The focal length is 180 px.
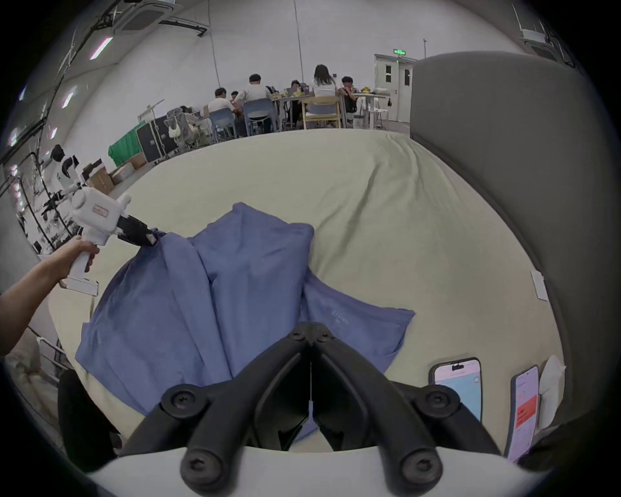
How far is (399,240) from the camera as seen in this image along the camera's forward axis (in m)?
0.305

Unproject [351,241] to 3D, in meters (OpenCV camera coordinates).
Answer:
(0.071, -0.013, 0.312)

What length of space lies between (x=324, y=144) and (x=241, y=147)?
462mm

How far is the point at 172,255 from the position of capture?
0.986 feet

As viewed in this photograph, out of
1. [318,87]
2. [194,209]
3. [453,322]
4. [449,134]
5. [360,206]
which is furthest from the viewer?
[318,87]

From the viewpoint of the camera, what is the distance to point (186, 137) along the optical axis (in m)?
2.615

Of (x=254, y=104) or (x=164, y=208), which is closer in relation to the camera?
(x=164, y=208)

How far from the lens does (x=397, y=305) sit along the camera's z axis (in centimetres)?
22.4

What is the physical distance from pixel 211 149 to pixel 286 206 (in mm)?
1034

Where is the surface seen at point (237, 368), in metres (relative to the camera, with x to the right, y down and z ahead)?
(-0.087, 0.142, 0.180)

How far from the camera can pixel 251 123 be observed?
7.994 ft

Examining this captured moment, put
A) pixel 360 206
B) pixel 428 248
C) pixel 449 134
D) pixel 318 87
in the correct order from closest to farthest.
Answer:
pixel 428 248
pixel 360 206
pixel 449 134
pixel 318 87

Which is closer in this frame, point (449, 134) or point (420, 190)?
point (420, 190)

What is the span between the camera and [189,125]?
249.8 centimetres

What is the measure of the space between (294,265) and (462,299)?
26.3 centimetres

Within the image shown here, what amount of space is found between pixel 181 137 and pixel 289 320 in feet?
13.310

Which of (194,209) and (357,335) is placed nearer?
(357,335)

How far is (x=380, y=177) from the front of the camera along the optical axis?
0.471 metres

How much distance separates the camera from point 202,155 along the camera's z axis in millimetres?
926

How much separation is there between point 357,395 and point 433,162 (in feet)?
2.602

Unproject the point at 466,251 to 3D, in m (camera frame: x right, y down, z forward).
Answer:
(0.298, 0.005, 0.269)

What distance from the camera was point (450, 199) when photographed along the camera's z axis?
15.27 inches

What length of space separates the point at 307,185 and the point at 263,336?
375 millimetres
